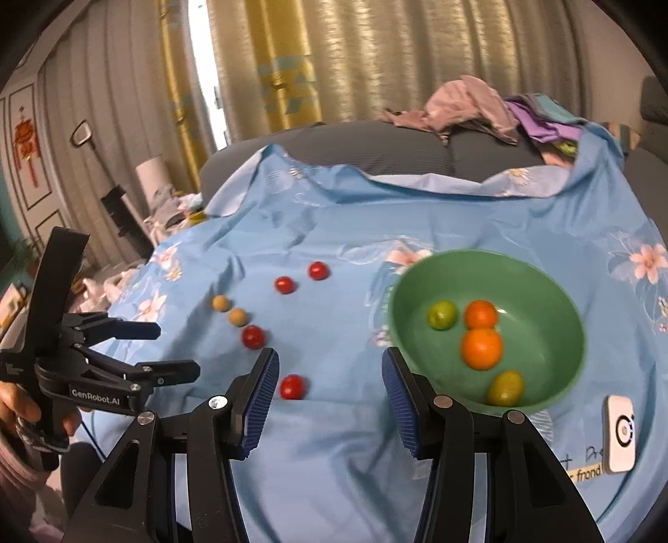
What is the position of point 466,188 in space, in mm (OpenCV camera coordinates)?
(309, -228, 509)

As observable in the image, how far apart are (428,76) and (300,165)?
745 millimetres

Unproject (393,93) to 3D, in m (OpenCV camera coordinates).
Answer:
(0.243, -0.776, 0.802)

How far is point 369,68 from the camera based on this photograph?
750 millimetres

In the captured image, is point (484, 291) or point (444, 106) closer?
point (484, 291)

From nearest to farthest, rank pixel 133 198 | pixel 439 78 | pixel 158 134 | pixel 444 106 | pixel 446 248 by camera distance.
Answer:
pixel 446 248 < pixel 444 106 < pixel 439 78 < pixel 158 134 < pixel 133 198

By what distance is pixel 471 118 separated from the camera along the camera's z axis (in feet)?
1.50

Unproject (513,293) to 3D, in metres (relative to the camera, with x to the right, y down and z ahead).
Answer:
(0.217, 0.007, 0.254)

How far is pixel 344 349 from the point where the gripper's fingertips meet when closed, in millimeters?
162

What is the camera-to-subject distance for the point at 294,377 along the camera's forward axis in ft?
0.81

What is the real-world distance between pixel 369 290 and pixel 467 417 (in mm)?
296

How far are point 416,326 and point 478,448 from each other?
22.8 cm

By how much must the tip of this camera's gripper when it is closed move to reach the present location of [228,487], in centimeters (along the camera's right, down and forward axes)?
(-2.5, 1.0, -8.7)

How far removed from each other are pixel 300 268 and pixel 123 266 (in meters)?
1.98

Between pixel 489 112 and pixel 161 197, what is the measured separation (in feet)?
3.34

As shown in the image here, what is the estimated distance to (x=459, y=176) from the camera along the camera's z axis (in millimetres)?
549

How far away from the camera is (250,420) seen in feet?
0.23

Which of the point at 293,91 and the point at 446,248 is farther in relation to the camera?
the point at 293,91

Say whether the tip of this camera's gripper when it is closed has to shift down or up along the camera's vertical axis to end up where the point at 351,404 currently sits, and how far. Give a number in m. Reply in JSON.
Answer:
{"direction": "down", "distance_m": 0.063}

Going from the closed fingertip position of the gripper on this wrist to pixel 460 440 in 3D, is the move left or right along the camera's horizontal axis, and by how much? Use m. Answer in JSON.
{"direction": "right", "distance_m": 0.035}

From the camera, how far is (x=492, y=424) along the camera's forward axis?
2.46 inches

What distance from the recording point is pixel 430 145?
1.802 feet

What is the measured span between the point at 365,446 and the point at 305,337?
16.1 centimetres

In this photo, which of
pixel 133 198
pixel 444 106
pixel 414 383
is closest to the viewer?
pixel 414 383

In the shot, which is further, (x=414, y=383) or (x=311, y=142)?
(x=311, y=142)

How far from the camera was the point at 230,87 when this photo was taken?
801mm

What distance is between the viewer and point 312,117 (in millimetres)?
938
